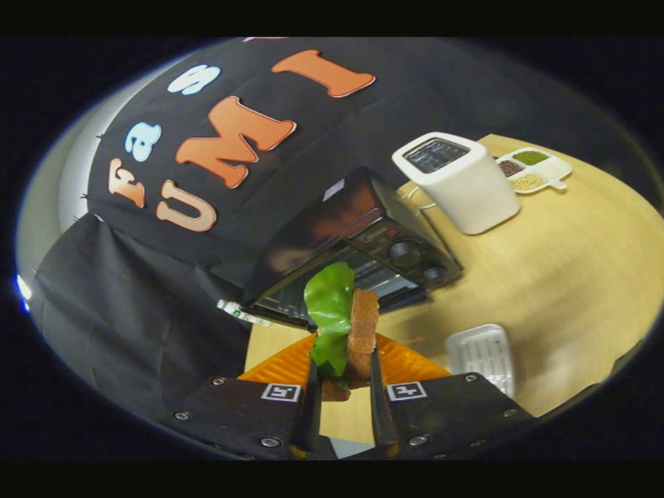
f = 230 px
* **nearest pick (the orange tray at <408, 360>, the white toaster at <460, 183>):** orange tray
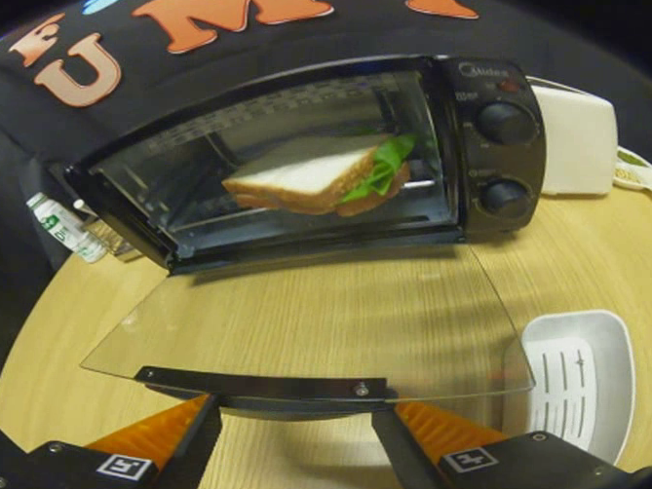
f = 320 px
* **nearest pick (pixel <385, 398>, pixel <366, 362>):** pixel <385, 398>
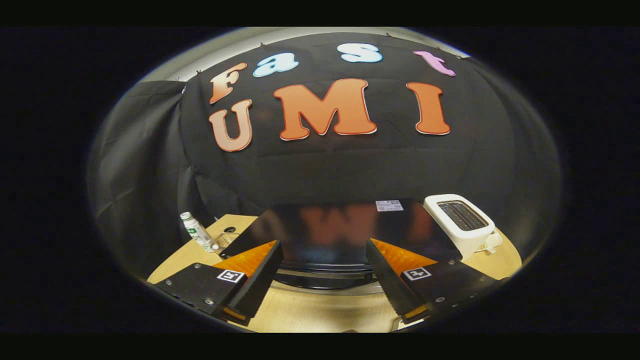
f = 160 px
* **nearest pick (the toaster oven at <320, 227>, the green label at <196, 232>):** toaster oven
